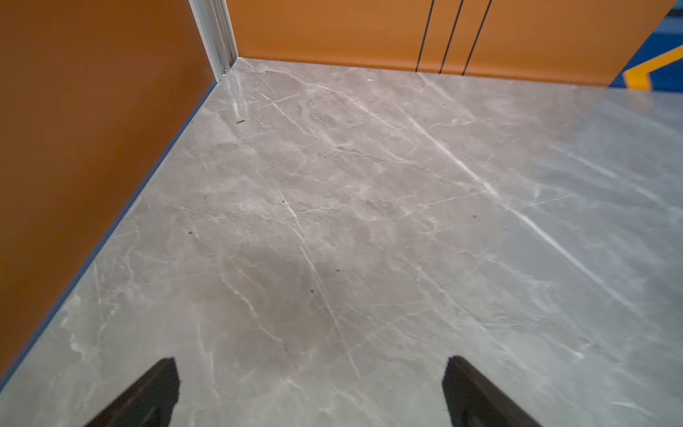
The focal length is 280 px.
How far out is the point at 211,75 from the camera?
17.94 inches

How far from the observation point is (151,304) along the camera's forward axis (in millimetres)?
235

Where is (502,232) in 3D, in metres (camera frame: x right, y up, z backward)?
(0.156, -0.017, -0.291)

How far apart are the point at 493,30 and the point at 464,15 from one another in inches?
1.90

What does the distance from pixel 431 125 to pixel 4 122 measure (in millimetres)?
431

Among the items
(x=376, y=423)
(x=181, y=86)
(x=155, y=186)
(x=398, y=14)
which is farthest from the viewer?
(x=398, y=14)

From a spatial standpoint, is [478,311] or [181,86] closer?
[478,311]

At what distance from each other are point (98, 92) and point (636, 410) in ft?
1.723

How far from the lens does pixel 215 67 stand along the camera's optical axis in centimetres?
46.6

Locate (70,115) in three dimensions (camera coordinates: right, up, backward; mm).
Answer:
(-266, 89, -244)

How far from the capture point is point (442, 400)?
0.687ft

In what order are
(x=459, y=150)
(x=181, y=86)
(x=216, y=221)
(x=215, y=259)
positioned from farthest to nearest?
(x=181, y=86), (x=459, y=150), (x=216, y=221), (x=215, y=259)

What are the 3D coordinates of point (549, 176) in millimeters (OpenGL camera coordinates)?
(226, 38, -333)

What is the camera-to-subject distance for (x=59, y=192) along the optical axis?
0.787 feet

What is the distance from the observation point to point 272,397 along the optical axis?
0.667 feet

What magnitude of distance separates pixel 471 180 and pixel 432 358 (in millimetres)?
188

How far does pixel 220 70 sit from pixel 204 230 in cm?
33.2

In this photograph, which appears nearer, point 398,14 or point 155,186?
point 155,186

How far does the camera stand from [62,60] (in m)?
0.233

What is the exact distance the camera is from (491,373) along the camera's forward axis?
0.726ft

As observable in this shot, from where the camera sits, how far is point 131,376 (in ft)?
0.670

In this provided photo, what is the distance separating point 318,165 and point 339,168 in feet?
0.083

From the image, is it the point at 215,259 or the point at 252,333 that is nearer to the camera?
the point at 252,333
